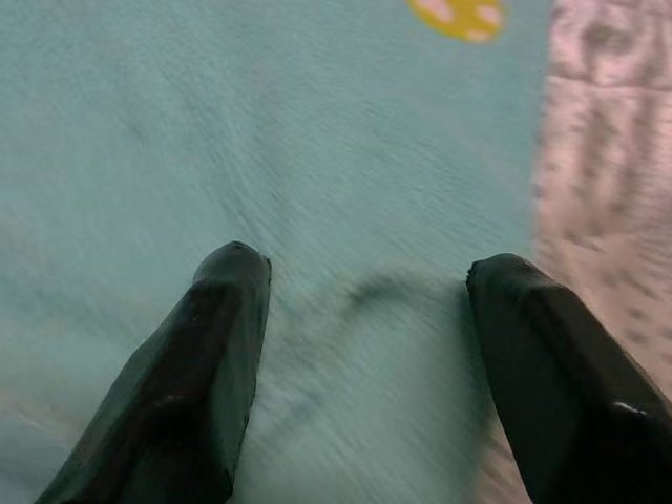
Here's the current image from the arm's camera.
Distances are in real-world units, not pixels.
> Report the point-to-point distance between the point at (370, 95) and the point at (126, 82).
~6.9 cm
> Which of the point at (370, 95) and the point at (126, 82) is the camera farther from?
The point at (370, 95)
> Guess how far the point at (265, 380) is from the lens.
~8.7 cm
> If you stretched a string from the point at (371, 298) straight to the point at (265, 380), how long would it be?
~3.0 cm
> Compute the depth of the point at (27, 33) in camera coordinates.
~10.7 cm
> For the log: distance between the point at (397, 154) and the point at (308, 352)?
~6.5 cm
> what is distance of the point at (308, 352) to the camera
~9.1 cm
